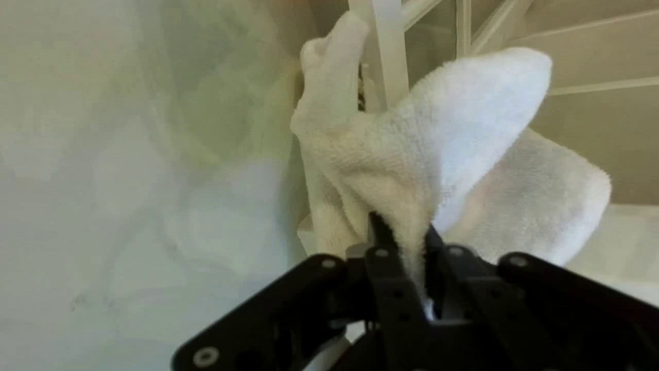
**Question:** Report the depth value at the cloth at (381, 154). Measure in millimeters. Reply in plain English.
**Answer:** The cloth at (381, 154) sits about 151 millimetres away.

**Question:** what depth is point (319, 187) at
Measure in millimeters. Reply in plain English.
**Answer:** The camera is 183 millimetres from point (319, 187).

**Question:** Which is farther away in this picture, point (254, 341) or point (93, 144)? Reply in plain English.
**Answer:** Point (93, 144) is more distant.

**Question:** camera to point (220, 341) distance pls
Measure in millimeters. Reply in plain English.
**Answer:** Approximately 88 millimetres.

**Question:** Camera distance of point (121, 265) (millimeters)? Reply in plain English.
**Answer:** I'd estimate 280 millimetres.

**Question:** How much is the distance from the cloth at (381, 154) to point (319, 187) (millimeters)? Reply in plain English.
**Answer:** It comes to 43 millimetres.

